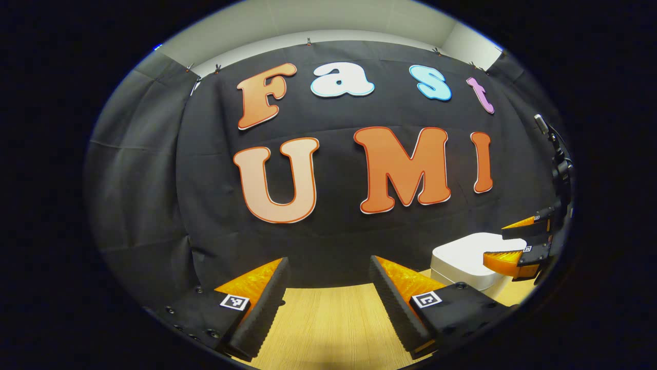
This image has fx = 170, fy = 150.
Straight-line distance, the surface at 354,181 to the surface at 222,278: 26.1 inches.
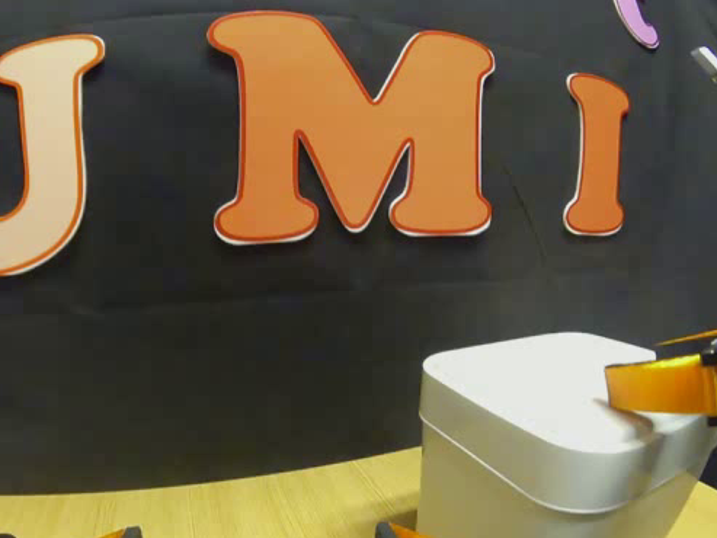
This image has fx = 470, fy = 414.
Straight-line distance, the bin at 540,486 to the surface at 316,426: 17.0 inches.
